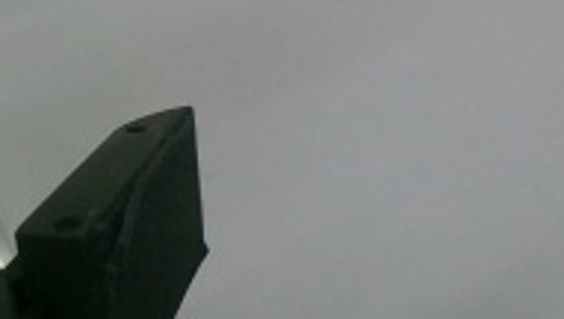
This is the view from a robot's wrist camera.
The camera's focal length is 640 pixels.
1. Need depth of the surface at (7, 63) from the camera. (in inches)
8.0
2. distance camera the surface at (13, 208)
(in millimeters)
193
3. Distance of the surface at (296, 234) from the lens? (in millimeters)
207
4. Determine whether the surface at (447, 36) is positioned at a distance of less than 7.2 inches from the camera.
No.
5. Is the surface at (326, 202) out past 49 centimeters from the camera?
No.
